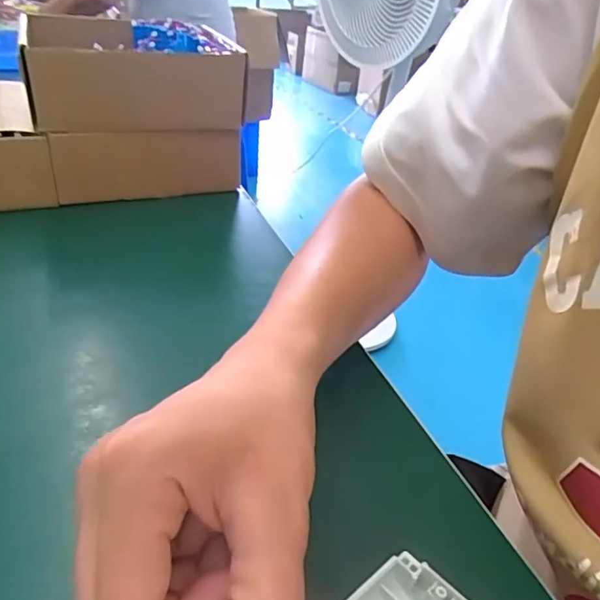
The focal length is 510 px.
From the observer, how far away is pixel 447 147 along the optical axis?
0.28 metres

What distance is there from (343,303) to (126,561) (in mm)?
162

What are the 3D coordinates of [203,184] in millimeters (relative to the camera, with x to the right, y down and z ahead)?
(-108, -127, 559)

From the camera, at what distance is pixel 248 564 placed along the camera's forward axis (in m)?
0.14

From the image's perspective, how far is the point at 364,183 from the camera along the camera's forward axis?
351 millimetres

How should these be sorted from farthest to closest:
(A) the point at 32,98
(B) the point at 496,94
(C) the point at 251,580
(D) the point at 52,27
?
(D) the point at 52,27 > (A) the point at 32,98 > (B) the point at 496,94 > (C) the point at 251,580

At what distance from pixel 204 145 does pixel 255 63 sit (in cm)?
236.4

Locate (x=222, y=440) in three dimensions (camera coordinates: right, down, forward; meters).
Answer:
(-0.024, 0.044, 0.156)

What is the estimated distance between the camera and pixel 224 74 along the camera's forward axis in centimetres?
50.3

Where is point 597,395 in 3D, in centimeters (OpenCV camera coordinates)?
(12.2, 4.0, 21.7)

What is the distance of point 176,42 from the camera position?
0.57m

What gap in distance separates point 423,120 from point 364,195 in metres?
0.06

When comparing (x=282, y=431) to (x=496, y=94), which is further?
(x=496, y=94)

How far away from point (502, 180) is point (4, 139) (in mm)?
426

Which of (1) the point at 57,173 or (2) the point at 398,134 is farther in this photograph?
(1) the point at 57,173

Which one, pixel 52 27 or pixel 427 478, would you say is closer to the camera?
pixel 427 478

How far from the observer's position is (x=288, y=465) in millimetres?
165

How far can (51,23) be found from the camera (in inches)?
23.23

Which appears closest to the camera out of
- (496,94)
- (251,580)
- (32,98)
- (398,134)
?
(251,580)

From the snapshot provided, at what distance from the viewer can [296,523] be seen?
0.16 m

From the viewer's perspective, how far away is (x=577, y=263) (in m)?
0.21

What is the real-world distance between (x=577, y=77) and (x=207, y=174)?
39.2cm

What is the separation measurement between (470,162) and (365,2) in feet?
3.40
